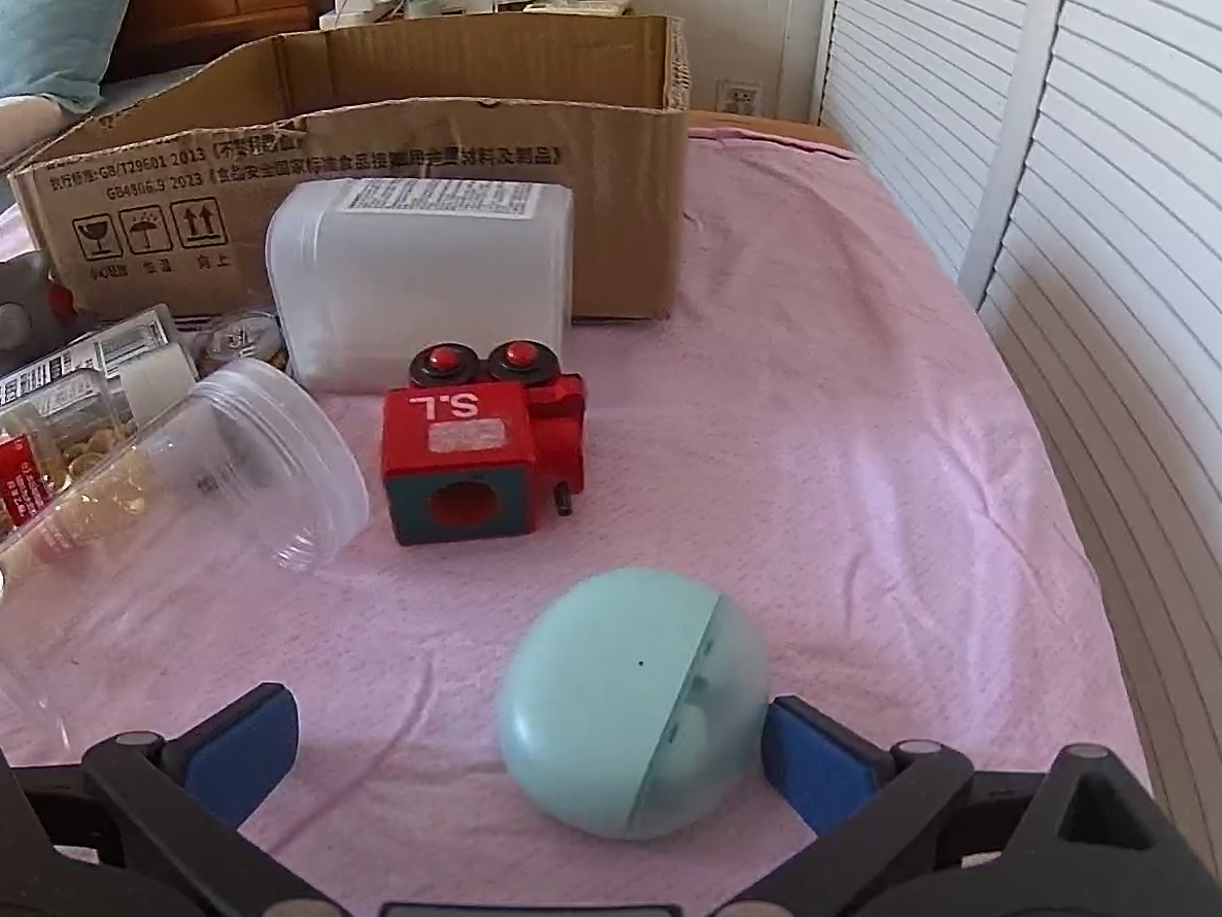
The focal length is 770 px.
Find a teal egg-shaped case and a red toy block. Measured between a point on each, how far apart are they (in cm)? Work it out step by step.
Teal egg-shaped case: pixel (630, 711), depth ≈ 13.8 cm
Red toy block: pixel (475, 464), depth ≈ 17.6 cm
Difference across the image ≈ 5.7 cm
Depth difference = 17.6 − 13.8 = 3.8 cm
Distance = √(difference across the image² + depth difference²) = √(5.7² + 3.8²) = 6.9 cm
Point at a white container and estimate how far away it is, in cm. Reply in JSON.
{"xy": [434, 289], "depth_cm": 20.1}
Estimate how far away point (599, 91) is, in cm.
40.6
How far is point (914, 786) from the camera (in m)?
0.077
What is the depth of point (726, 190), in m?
0.350
